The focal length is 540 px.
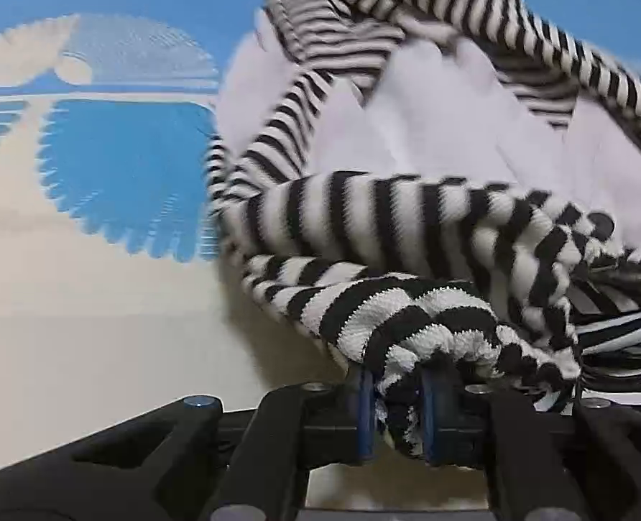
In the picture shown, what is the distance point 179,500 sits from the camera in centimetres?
7.3

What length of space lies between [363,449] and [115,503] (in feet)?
0.158

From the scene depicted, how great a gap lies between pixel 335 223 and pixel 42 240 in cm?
13.3

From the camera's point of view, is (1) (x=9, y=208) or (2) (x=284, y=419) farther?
(1) (x=9, y=208)

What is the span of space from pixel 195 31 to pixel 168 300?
0.239 metres

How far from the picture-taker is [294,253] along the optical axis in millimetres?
178

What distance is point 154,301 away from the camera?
19.9 centimetres

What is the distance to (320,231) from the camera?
6.85 inches

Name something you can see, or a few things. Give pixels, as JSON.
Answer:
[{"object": "black-and-white striped small garment", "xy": [486, 156]}]

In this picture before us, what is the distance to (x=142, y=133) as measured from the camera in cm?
26.9

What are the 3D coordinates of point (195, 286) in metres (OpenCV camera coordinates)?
(-0.050, 0.010, 0.207)

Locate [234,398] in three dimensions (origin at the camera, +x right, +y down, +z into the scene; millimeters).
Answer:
(-30, 47, 177)

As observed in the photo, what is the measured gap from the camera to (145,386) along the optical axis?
6.88 inches

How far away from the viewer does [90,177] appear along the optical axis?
0.791 feet

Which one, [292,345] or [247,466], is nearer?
[247,466]

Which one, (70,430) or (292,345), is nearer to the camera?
(70,430)

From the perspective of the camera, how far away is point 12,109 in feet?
0.894

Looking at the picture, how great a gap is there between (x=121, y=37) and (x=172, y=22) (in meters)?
0.043
